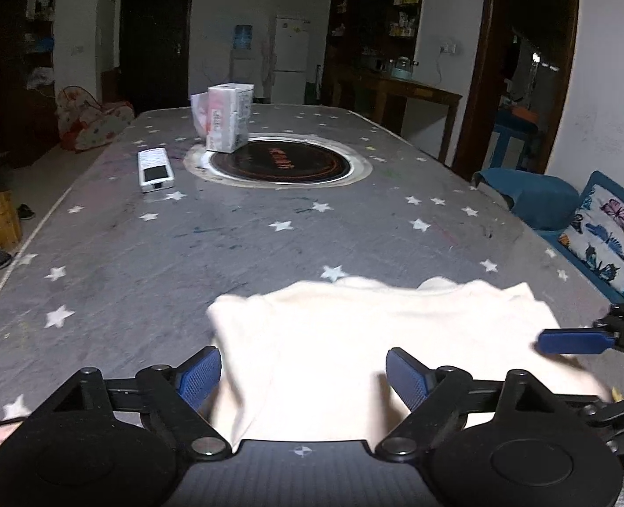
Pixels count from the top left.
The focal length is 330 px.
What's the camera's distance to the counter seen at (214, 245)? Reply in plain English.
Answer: The depth of the counter seen at (214, 245) is 297 mm.
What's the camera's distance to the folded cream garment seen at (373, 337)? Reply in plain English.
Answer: The depth of the folded cream garment seen at (373, 337) is 189 mm.
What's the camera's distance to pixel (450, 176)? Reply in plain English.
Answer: The depth of pixel (450, 176) is 568 mm.
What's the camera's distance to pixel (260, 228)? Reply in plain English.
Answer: The depth of pixel (260, 228) is 328 mm.
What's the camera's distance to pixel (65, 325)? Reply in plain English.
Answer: The depth of pixel (65, 325) is 191 mm.
